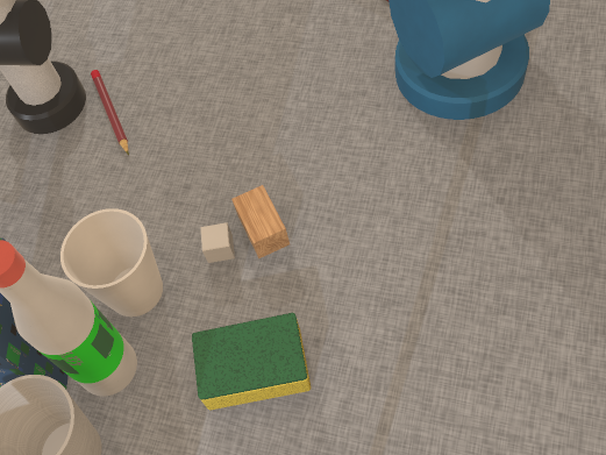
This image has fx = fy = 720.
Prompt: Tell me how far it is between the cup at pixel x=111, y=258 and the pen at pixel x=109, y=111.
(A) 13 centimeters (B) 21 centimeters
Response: B

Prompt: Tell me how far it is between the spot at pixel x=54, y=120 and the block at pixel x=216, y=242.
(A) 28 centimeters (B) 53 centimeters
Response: A

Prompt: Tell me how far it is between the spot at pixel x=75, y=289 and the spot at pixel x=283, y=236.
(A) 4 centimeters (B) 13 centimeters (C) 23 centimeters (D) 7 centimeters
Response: C

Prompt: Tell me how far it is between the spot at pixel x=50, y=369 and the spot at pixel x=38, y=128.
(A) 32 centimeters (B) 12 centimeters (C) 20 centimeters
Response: A

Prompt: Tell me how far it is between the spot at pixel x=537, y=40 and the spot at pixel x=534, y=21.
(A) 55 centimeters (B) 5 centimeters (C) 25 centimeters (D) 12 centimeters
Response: D

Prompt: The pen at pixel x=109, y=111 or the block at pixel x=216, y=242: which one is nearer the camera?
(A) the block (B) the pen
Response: A

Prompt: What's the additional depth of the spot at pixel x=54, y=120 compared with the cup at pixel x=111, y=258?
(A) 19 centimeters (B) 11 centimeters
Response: B

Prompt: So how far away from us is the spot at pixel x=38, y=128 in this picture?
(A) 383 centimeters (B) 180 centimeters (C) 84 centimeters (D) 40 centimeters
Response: C

